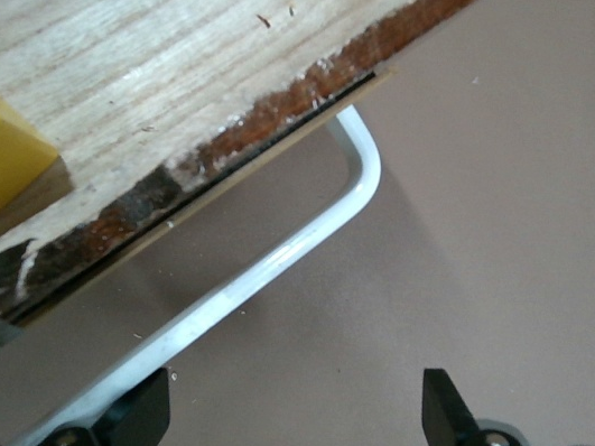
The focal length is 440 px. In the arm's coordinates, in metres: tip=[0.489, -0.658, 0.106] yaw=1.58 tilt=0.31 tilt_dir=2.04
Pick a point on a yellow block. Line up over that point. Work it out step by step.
Yellow block: at (1, 154)
Going straight down, the gripper lands at: (255, 339)
Error right in the picture ≈ -0.083 m
Error up in the picture ≈ 0.081 m
Picture right, in the arm's axes = (cos(yaw), sin(yaw)) = (cos(1.58), sin(1.58)) = (-0.009, 1.000)
Picture up, in the arm's axes = (-sin(yaw), cos(yaw)) = (-1.000, -0.009)
Move = error right * picture right + error up * picture up = -0.083 * (-0.009, 1.000) + 0.081 * (-1.000, -0.009) = (-0.080, -0.084) m
Target = tip + move = (0.489, -0.658) + (-0.080, -0.084) = (0.409, -0.742) m
Distance to move = sqrt((-0.080)^2 + (-0.084)^2) = 0.116 m
Already lined up (within 0.02 m)? 0.116 >= 0.02, so no
